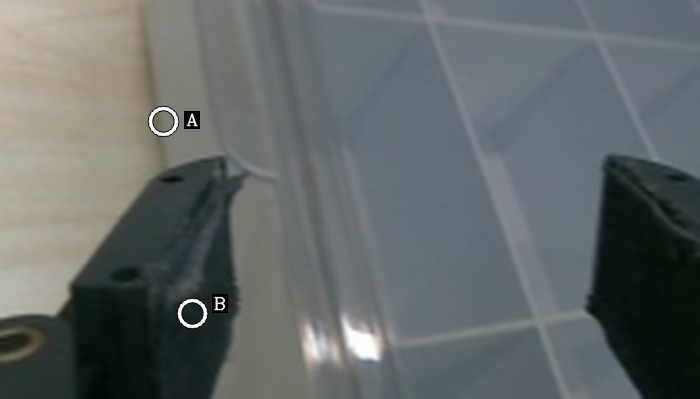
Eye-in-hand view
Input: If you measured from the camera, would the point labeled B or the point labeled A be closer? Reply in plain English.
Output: The point labeled B, by the look of it.
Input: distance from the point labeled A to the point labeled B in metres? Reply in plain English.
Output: They're about 0.12 m apart.
